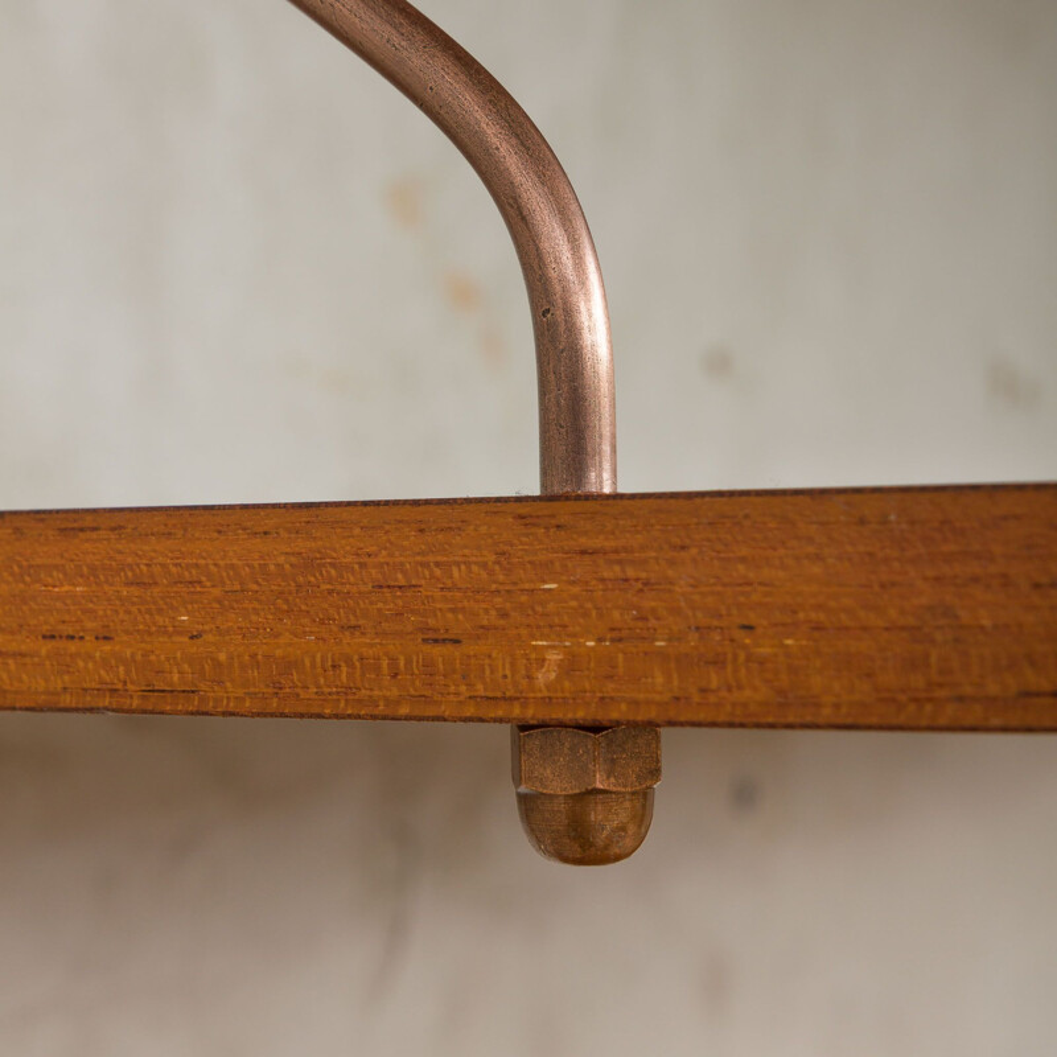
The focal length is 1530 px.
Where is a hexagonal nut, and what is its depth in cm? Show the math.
Pixel: (585, 759)
Opposite edges: (513, 760), (659, 759)
Span in pixels = √((659 - 513)² + (760 - 759)²) = 146 px
True span ≈ 1.4 cm
Distance from the camera = focal length · true span / span in pixels = 1530 · 1.4 / 146 = 14.7 cm
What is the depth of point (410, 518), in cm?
13.8
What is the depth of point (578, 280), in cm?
16.4
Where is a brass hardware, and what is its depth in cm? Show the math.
Pixel: (585, 789)
Opposite edges: (514, 785), (652, 793)
Span in pixels = √((652 - 514)² + (793 - 785)²) = 138 px
True span ≈ 1.4 cm
Distance from the camera = focal length · true span / span in pixels = 1530 · 1.4 / 138 = 15.5 cm
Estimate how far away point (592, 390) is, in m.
0.162
